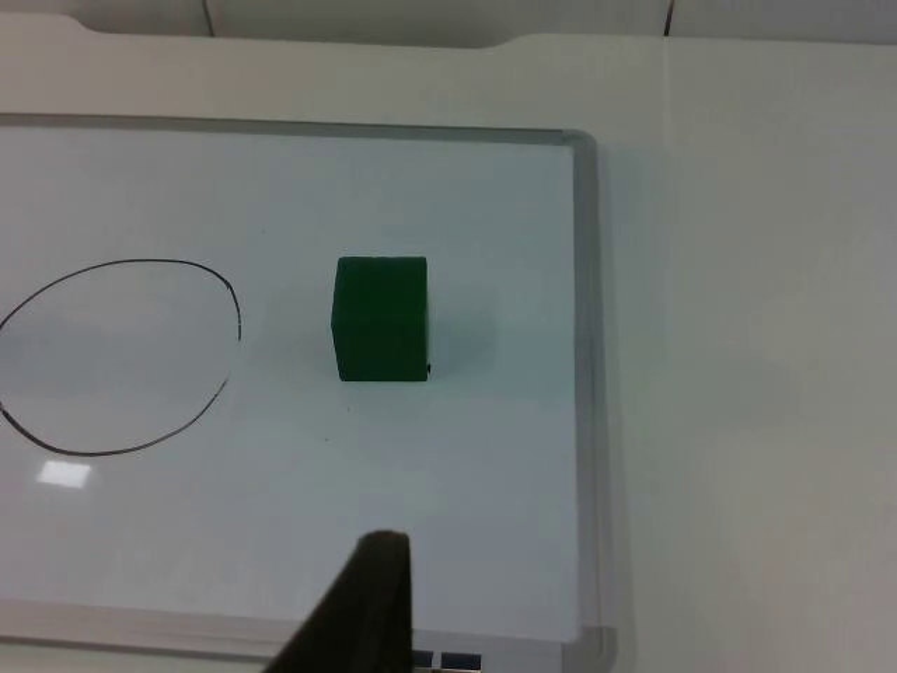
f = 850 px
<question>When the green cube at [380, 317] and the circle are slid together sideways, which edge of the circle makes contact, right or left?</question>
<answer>right</answer>
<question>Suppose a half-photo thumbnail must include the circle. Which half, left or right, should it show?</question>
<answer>left</answer>
